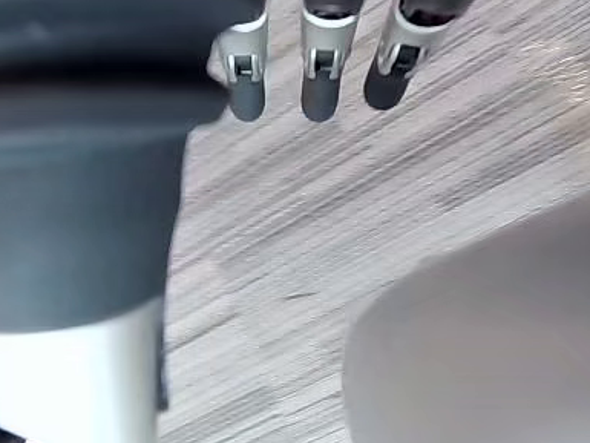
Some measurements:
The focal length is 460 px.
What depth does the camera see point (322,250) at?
Around 62.6 cm

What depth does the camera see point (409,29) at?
Around 13.7 cm

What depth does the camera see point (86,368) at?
Around 5.5 cm

